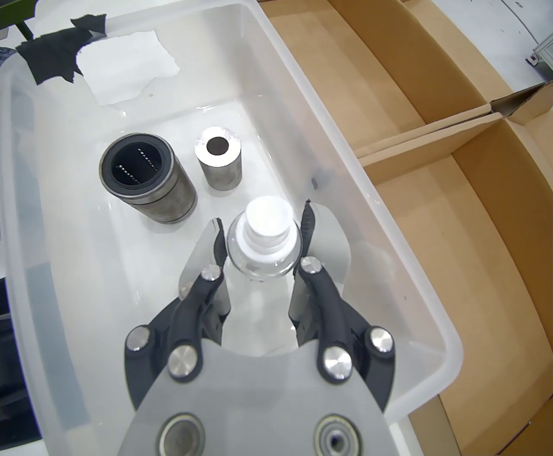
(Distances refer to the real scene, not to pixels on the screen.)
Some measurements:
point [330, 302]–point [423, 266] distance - 19.5 cm
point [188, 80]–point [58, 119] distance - 12.3 cm
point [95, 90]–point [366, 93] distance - 29.9 cm
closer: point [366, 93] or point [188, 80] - point [188, 80]
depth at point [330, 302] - 7.4 cm
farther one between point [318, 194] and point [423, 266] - point [423, 266]
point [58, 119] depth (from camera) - 17.7 cm
